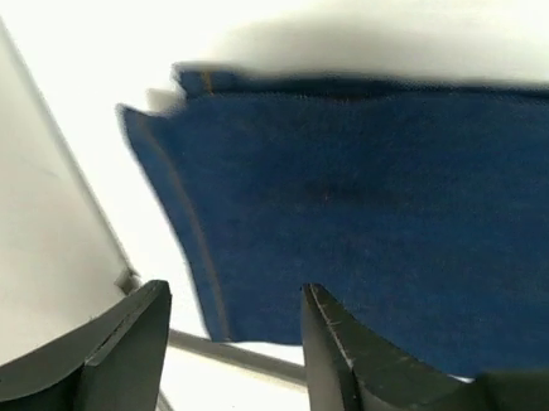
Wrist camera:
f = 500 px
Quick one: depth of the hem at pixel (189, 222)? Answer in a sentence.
That's 24.2cm.
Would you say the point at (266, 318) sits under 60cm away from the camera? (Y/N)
Y.
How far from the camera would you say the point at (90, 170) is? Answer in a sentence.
The camera is 24.6cm from the point at (90, 170).
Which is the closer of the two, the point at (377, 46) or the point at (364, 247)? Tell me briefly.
The point at (377, 46), I think.
